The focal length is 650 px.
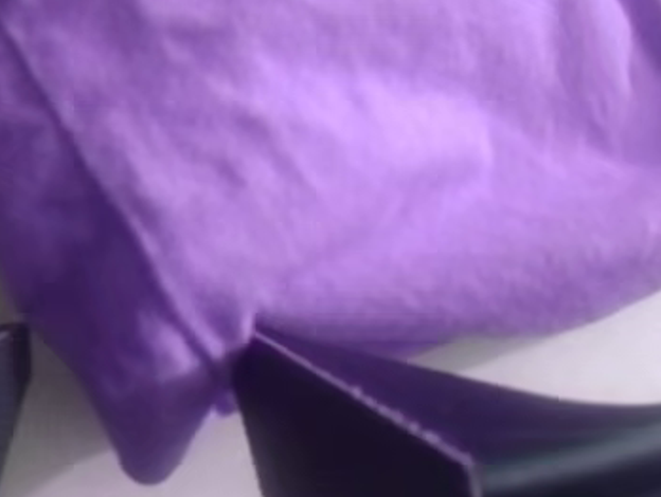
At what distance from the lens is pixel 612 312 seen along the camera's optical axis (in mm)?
149

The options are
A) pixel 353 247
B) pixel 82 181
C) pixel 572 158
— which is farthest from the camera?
pixel 572 158

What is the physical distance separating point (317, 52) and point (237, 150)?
0.88 inches

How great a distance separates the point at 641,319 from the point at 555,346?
1.16 inches

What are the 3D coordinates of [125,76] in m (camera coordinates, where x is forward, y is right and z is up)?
(0.092, -0.030, 0.026)

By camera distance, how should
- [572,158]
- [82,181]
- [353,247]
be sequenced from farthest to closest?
[572,158] → [353,247] → [82,181]

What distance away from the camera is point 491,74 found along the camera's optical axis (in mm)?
121

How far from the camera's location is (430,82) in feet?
0.381

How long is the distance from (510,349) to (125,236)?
0.087m

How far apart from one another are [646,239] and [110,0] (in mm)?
115

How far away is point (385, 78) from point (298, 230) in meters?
0.031

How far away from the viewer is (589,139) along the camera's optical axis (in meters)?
0.133

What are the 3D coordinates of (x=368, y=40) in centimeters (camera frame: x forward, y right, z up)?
(10.9, 0.8, 3.5)

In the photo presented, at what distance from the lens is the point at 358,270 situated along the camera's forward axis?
11.1 cm

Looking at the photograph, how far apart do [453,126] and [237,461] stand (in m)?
0.077

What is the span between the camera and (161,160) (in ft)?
0.307

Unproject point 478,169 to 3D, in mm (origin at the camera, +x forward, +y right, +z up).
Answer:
(122, 29, 14)

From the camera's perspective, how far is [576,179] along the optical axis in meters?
0.130

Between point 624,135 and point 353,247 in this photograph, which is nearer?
point 353,247

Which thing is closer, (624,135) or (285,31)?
(285,31)

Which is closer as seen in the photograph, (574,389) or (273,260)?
(273,260)

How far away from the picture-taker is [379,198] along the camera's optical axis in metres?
0.111

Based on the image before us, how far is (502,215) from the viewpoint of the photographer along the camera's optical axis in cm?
12.3
